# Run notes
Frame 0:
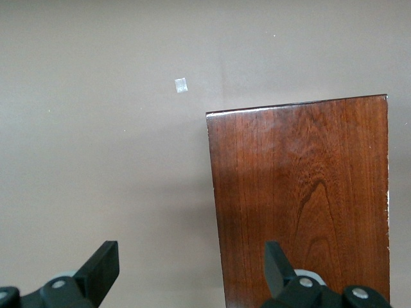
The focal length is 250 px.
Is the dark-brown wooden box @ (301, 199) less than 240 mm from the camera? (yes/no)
no
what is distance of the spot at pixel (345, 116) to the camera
about 347 mm
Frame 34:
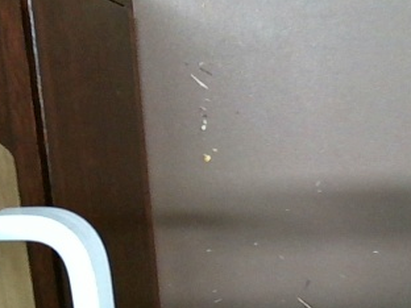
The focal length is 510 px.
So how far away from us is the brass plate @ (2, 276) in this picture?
about 146 mm
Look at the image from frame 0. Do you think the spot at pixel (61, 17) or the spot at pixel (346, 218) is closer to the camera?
the spot at pixel (346, 218)
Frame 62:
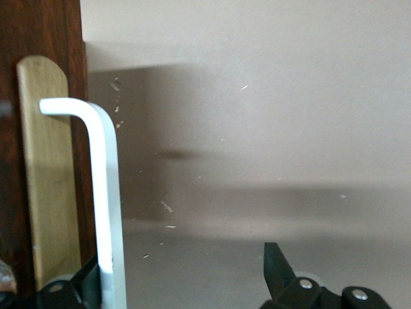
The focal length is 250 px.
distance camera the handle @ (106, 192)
about 117 mm
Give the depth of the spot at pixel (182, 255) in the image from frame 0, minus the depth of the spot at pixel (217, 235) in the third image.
339 mm
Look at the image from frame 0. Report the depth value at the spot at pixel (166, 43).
about 540 mm
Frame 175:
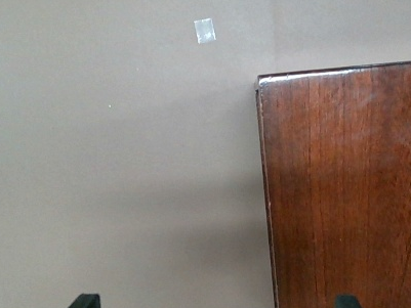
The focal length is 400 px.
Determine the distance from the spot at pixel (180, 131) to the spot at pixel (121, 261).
about 210 mm
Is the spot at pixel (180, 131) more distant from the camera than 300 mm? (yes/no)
yes
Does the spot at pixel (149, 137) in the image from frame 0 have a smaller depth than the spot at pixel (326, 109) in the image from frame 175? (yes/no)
no
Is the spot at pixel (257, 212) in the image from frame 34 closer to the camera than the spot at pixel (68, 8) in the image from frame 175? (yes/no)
yes
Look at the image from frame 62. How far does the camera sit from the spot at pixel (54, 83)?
about 134 mm
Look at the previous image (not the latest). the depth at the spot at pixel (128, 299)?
about 296 mm
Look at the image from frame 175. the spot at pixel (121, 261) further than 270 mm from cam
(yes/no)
yes
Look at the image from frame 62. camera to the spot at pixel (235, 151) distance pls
about 252 mm
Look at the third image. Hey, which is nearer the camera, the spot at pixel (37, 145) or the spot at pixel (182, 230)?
the spot at pixel (37, 145)
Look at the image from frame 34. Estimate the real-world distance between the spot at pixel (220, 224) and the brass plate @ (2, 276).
about 158 mm
